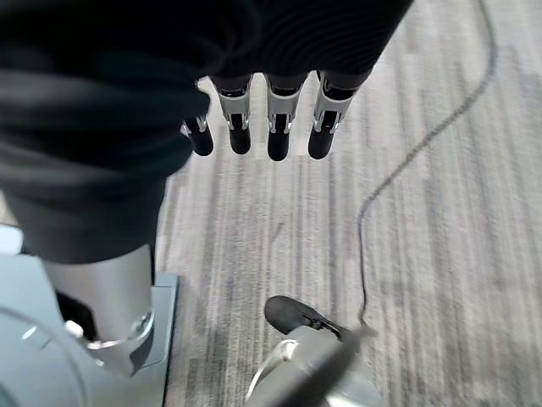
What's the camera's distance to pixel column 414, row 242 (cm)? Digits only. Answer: 51.8
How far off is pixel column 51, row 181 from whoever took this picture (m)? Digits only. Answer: 0.055
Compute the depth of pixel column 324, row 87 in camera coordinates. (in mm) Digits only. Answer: 116
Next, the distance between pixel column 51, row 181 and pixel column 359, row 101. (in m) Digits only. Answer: 0.685
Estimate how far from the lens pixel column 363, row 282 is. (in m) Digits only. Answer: 0.518
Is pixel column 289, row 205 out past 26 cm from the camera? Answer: yep
